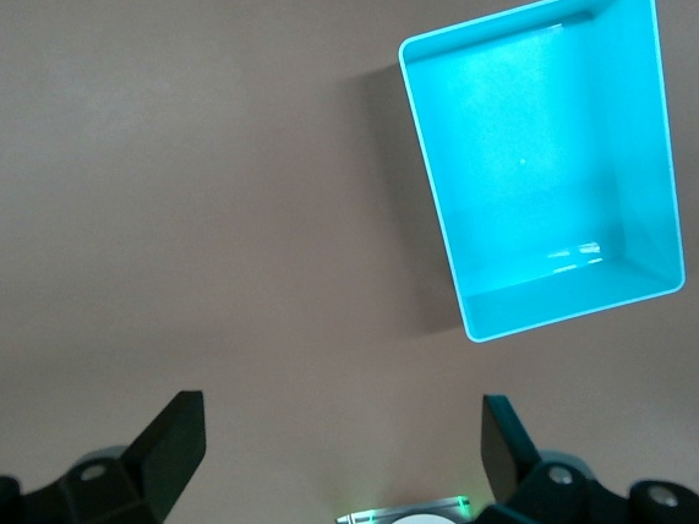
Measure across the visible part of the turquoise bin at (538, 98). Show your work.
Actual size ≈ 25.2 cm
Edge pixels: (432, 189), (668, 131)
Size in pixels = √((668 − 432)² + (189 − 131)²) = 243 px
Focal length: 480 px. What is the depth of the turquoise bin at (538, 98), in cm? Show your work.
Depth = focal length × actual size / size in pixels = 480 × 25.2 / 243 = 49.8 cm
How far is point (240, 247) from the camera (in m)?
0.59
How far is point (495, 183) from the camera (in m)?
0.57
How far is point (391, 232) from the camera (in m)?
0.59
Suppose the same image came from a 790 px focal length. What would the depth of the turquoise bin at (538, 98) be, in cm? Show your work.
Depth = focal length × actual size / size in pixels = 790 × 25.2 / 243 = 81.9 cm
